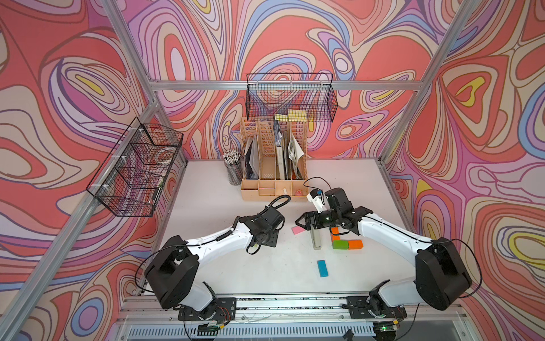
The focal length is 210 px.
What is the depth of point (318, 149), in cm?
122.2
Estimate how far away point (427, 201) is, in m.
0.909
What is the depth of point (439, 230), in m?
0.848
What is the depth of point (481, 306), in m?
0.679
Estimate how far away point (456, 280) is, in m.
0.445
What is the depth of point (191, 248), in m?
0.460
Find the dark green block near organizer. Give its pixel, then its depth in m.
(339, 244), 0.913 m
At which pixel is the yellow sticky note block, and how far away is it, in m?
(293, 116), 0.844 m
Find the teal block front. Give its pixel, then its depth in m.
(323, 270), 0.832 m
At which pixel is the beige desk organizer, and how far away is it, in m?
(276, 151), 0.880 m
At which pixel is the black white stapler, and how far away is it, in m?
(316, 235), 0.898 m
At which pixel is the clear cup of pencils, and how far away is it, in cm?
(233, 161), 97.7 cm
